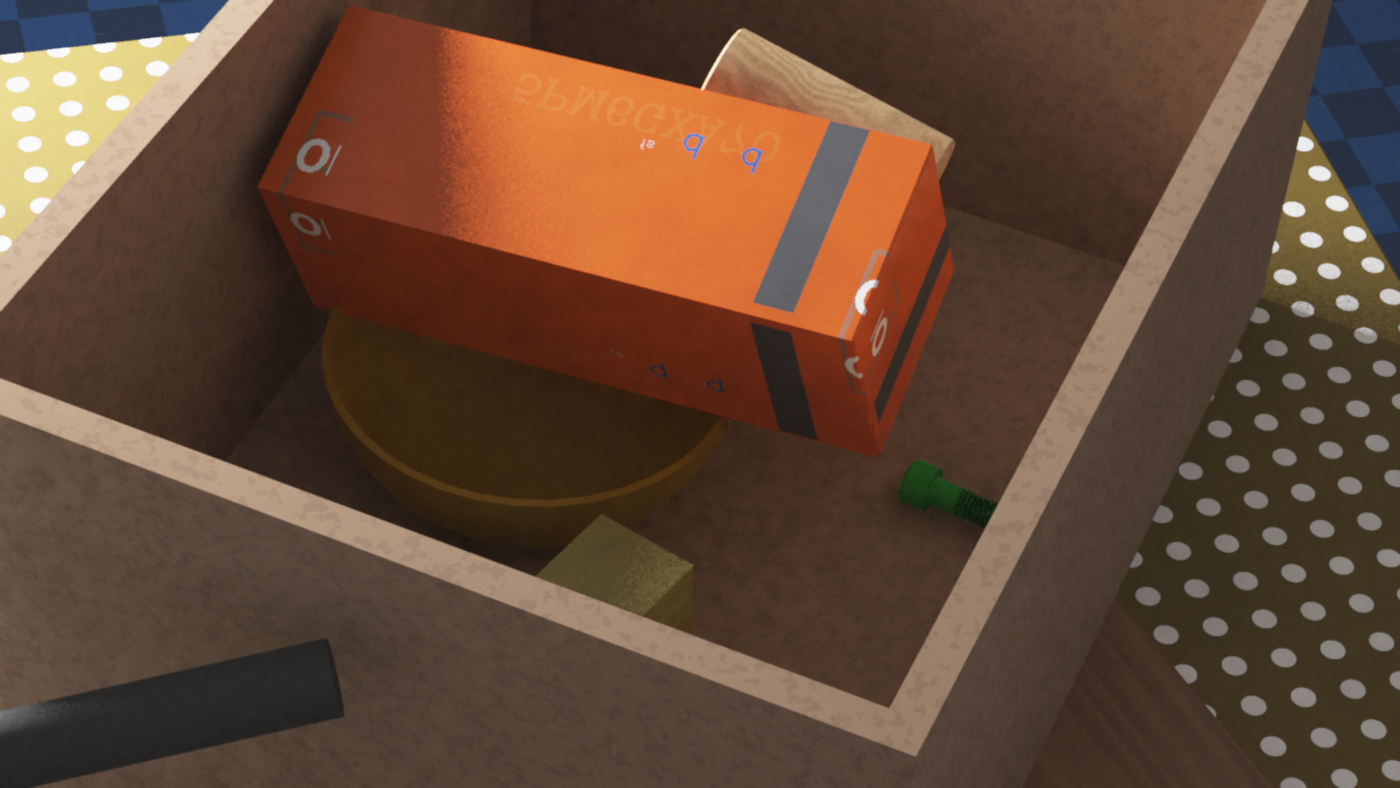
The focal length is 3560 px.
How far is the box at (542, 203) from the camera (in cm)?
112.0
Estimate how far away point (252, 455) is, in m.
1.191
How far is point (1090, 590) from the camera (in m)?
1.110
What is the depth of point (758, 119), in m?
1.094
